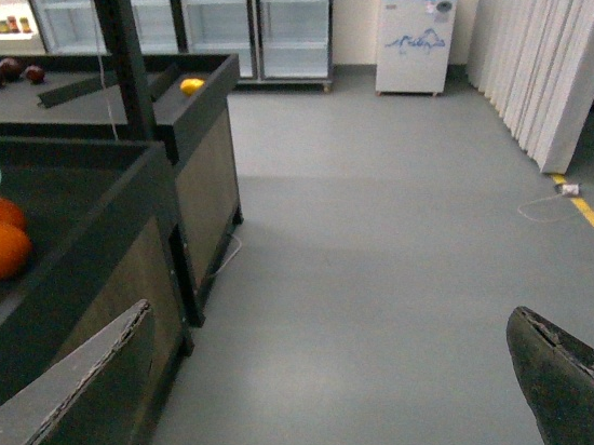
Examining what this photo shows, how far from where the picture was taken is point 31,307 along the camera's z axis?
1.851 feet

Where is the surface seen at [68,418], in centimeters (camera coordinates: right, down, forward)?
(-3.6, 3.1, 6.8)

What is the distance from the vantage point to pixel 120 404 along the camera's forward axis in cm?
8.3

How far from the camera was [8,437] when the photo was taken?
0.198 feet

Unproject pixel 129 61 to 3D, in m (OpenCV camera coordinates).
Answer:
(-0.336, -0.323, 0.854)

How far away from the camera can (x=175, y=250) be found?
1089mm

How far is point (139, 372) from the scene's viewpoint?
0.091 meters

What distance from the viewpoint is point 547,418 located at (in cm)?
8.6

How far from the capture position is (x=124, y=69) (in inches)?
34.01

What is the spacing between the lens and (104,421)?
0.257 feet

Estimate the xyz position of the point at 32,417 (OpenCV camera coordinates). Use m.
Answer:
(-0.040, 0.029, 0.064)

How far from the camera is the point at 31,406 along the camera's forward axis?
6.6cm
